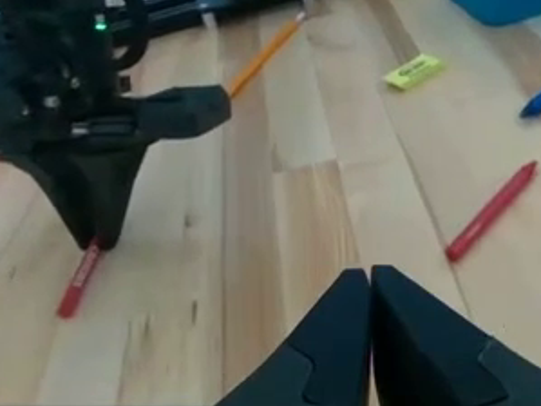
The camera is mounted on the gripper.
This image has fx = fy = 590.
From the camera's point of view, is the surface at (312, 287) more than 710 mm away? no
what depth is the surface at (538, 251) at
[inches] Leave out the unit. 11.2
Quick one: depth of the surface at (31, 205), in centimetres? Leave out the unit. 44.4
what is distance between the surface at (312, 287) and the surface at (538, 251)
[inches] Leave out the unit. 4.6
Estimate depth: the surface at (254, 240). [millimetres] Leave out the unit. 351
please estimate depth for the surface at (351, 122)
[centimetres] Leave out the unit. 41.8
